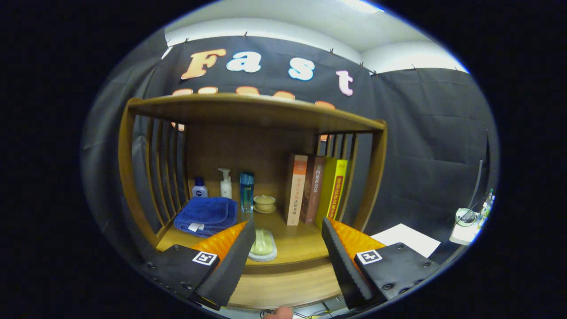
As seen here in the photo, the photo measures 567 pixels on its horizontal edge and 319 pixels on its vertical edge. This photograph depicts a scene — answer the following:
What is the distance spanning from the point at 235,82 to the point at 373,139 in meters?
0.976

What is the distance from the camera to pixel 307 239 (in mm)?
423

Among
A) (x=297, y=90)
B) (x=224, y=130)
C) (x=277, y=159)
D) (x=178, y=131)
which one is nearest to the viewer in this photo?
(x=178, y=131)

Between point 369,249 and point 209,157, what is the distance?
25.35 inches

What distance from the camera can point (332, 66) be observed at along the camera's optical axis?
1.077 m

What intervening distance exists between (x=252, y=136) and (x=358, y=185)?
1.130 m

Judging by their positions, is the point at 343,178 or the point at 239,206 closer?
the point at 343,178

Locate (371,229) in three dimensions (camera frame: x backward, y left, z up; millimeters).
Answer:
(-1226, -915, -793)

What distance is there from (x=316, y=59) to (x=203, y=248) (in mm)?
1605

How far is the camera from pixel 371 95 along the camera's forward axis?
4.122ft

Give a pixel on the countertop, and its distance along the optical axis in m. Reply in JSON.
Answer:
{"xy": [301, 241], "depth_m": 0.410}

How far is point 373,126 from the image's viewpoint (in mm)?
303

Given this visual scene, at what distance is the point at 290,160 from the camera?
0.561m

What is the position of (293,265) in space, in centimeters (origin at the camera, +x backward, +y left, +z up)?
(-30.4, -1.7, -31.3)

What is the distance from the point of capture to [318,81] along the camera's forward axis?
1041mm

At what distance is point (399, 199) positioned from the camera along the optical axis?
1020mm

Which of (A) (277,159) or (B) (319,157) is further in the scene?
(A) (277,159)

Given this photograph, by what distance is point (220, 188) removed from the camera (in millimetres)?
601
